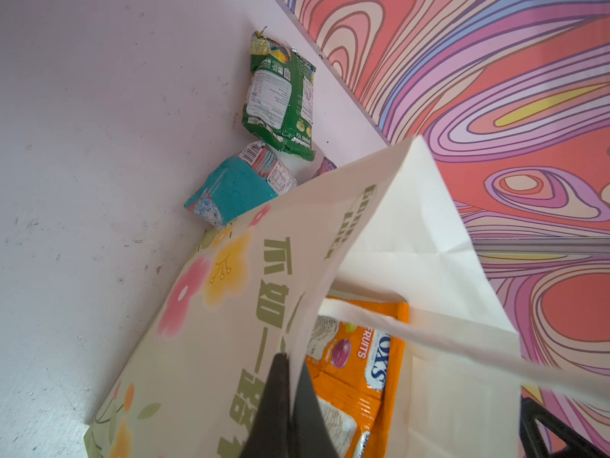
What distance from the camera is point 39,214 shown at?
199 millimetres

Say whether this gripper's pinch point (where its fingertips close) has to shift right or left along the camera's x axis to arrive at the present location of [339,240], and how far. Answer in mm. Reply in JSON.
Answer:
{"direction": "right", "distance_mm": 20}

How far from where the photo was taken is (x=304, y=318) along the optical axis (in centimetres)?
8.1

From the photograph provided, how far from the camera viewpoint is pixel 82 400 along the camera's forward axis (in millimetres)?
215

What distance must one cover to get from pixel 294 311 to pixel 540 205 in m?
0.831

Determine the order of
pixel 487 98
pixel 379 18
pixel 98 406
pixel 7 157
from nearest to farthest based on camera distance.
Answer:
pixel 7 157
pixel 98 406
pixel 379 18
pixel 487 98

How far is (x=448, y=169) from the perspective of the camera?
2.171 ft

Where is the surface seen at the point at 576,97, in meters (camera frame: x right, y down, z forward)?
(0.434, -0.199, 0.452)

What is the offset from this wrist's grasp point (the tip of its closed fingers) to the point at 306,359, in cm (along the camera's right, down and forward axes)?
(0.9, 5.1, 11.7)

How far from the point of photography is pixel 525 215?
726 mm

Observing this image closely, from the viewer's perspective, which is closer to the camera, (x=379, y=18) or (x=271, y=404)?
(x=271, y=404)

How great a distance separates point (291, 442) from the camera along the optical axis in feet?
0.215

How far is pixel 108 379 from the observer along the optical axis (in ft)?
0.750

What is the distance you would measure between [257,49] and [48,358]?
1.260 feet

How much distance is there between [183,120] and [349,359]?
0.288m

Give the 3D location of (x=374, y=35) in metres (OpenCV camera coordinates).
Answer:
(0.114, -0.305, 0.440)

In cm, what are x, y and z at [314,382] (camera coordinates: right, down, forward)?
(0.6, 11.3, 20.5)

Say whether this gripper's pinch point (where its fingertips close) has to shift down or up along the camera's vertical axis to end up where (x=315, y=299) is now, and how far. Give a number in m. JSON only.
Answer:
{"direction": "up", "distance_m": 0.029}

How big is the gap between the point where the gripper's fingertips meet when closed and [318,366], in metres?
0.127

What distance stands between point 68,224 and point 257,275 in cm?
21.5

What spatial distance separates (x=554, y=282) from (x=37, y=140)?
106.5 centimetres

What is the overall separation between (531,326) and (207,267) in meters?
0.899

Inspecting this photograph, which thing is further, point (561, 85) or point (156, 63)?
point (561, 85)

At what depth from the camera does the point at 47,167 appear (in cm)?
20.3

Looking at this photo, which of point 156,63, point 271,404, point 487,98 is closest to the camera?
point 271,404

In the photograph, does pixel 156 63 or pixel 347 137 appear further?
pixel 347 137

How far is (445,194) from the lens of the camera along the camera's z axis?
0.123 m
